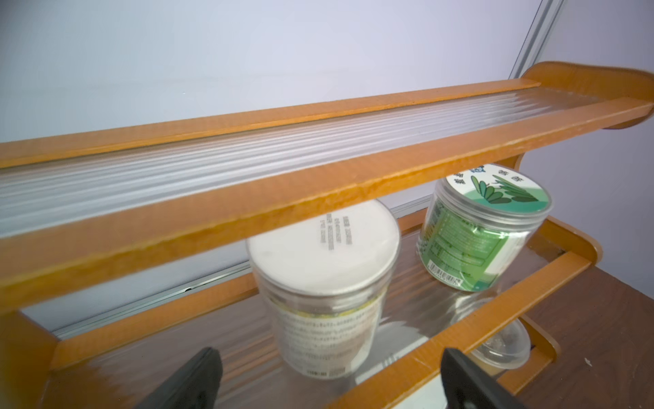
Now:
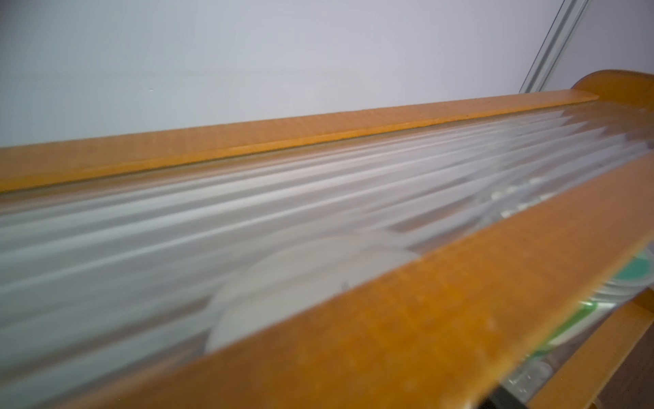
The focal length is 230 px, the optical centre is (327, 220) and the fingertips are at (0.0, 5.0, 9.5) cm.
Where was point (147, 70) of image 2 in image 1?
[178, 77]
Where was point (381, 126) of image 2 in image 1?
[346, 110]
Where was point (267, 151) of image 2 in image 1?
[272, 126]
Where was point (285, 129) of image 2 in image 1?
[283, 113]
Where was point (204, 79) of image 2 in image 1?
[221, 82]
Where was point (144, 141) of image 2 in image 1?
[201, 121]
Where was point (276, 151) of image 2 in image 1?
[278, 127]
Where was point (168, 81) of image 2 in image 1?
[194, 85]
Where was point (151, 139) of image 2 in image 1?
[205, 120]
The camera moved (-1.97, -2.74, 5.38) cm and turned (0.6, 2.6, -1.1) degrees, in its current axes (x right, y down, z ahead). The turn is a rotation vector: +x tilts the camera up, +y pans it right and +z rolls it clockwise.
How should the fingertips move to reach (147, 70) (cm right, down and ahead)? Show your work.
Match in image 1: (178, 77)
Lens distortion: small
Without the rotation = (178, 77) rotated by (-0.6, -2.6, 1.1) degrees = (167, 73)
Shift in x = 167 - 147 = 20 px
Pixels from centre = 167 - 327 = -160 px
Depth = (focal length * move right - pixels from centre * move ahead) / shift = (230 * (-1.97) - (-160) * 5.38) / 20 = (-453.1 - (-860.8)) / 20 = 407.7 / 20 = 20.4 cm
Right of the camera ~ -16.0 cm
Down from the camera ~ -12.5 cm
Offset = (right, down, depth) - fingertips = (-16.0, -12.5, 20.4) - (0.0, 5.0, 9.5) = (-16.0, -17.5, 10.9) cm
Would the fingertips close on that exact spot? no
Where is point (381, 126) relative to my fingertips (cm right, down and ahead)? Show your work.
Match in image 1: (346, 110)
Lens distortion: small
Without the rotation = (346, 110) rotated by (-0.6, -2.6, 1.1) degrees = (338, 114)
Shift in x = 338 - 381 = -43 px
Pixels from centre = 338 - 327 = 11 px
Depth = (focal length * move right - pixels from centre * move ahead) / shift = (230 * (-1.97) - 11 * 5.38) / (-43) = (-453.1 - 59.18) / (-43) = -512.28 / (-43) = 11.9 cm
Right of the camera ~ 2.8 cm
Down from the camera ~ -4.6 cm
Offset = (right, down, depth) - fingertips = (2.8, -4.6, 11.9) - (0.0, 5.0, 9.5) = (2.8, -9.6, 2.4) cm
Would the fingertips close on that exact spot? no
